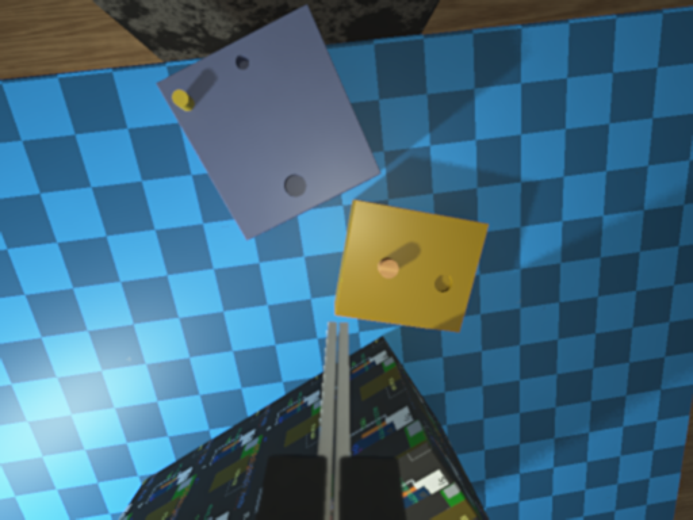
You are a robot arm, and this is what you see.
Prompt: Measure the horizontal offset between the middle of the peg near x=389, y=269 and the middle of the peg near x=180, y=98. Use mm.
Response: About 152 mm.

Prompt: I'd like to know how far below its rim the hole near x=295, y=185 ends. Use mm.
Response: About 6 mm.

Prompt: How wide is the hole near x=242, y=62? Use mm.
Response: About 7 mm.

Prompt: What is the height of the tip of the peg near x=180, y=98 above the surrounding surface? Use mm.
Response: About 7 mm.

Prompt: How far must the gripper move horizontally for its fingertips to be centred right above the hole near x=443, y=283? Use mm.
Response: About 84 mm.

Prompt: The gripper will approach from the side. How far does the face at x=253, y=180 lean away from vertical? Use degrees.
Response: About 90°.

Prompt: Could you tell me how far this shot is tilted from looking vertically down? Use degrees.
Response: About 12°.

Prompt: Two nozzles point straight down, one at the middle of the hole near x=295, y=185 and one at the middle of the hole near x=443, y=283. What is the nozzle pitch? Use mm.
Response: About 126 mm.

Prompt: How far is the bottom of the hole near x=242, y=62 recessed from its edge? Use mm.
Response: About 7 mm.

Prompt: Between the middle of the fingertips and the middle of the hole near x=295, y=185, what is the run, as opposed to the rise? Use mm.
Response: About 66 mm.

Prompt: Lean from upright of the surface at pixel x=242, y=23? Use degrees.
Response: About 0°.

